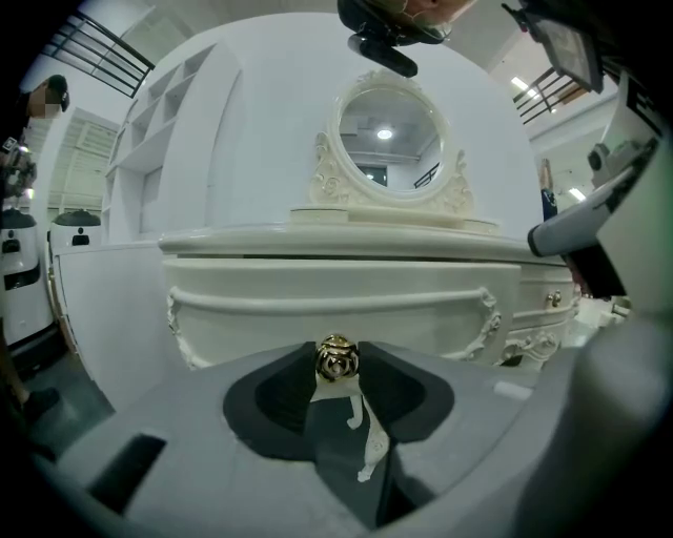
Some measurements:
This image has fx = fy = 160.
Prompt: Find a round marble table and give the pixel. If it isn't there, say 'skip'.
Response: skip

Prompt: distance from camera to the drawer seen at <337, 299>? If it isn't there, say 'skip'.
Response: Approx. 4.9 inches

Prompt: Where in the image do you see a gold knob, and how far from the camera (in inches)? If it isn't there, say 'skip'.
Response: <337, 358>, 4.1 inches

